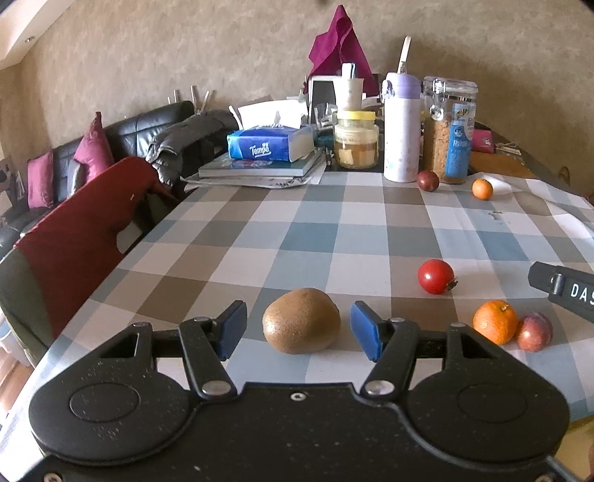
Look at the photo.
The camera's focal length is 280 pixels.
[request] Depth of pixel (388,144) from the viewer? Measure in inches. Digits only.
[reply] 17.4
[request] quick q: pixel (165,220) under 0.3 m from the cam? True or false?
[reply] False.
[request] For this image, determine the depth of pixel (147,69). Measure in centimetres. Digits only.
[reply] 147.3
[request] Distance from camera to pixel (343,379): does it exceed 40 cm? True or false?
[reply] False.
